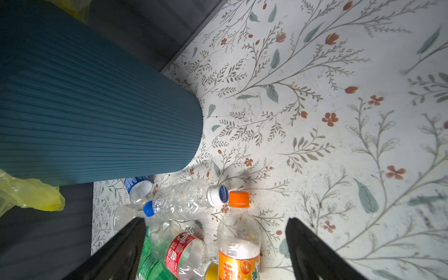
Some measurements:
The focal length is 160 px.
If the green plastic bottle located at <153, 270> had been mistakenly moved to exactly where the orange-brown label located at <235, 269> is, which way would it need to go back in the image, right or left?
Left.

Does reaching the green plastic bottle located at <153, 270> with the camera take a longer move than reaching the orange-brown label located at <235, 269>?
Yes.

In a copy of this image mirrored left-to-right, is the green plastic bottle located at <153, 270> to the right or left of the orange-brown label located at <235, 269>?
Right.

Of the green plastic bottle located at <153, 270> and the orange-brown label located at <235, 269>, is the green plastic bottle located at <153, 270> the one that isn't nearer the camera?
Yes.

